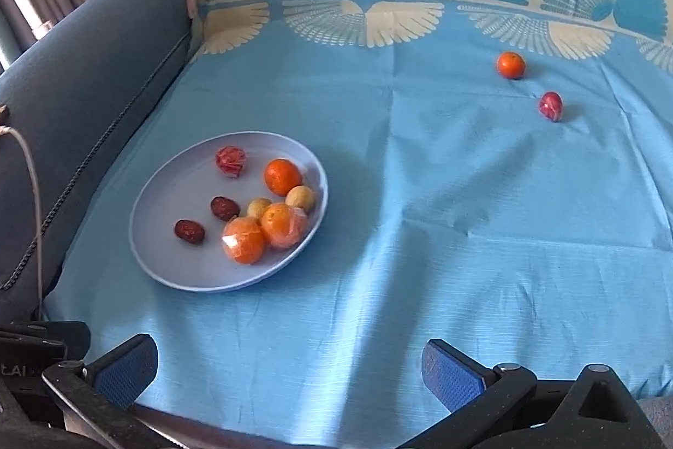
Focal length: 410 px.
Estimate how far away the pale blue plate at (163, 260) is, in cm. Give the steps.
Physical size ~ 19.6 cm
Edges: (135, 257), (322, 167)
Size in the image = sqrt((322 - 135)**2 + (257 - 167)**2) = 208 px
Depth = focal length * physical size / size in the image = 410 * 19.6 / 208 = 38.6 cm
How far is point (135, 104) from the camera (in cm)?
52.7
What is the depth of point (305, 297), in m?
0.338
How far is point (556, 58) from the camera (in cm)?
45.2
